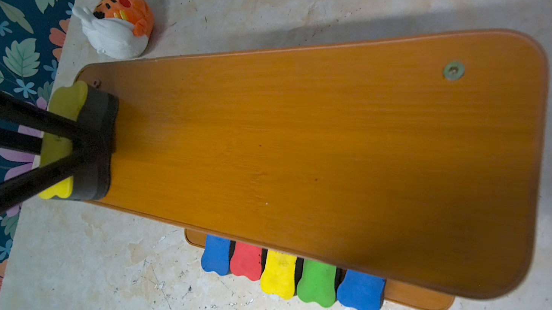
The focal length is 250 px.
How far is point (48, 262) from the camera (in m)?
0.428
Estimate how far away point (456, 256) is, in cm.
9.3
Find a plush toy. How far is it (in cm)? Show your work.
Pixel: (117, 25)
Edge pixels: (88, 38), (152, 15)
Span in pixels = √((152 − 88)² + (38 − 15)²) = 68 px
True span ≈ 9.5 cm
Depth = focal length × true span / span in pixels = 250 × 9.5 / 68 = 34.9 cm
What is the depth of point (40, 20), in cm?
54.1
